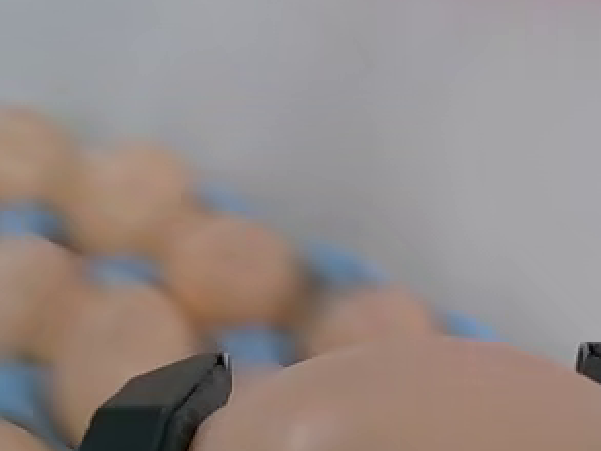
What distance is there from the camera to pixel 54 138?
260 millimetres

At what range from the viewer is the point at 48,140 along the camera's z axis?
25.8cm

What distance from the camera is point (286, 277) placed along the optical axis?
215 millimetres

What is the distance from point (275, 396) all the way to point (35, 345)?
142 millimetres

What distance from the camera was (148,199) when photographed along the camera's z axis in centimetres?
23.9

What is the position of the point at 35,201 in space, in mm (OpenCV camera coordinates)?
(-77, -6, 245)

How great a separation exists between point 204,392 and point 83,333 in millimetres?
122

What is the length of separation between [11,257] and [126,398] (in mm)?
149

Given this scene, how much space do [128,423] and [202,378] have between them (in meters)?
0.012

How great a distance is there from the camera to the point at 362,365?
3.18 inches

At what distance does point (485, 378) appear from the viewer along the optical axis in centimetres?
7.8

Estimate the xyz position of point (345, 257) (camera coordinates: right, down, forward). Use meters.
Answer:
(0.014, 0.010, 0.250)

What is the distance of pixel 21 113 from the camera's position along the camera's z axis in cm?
26.4

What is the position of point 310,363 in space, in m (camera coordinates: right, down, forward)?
(0.001, 0.015, 0.084)

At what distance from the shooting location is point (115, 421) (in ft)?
0.254

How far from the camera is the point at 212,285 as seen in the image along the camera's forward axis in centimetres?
20.9
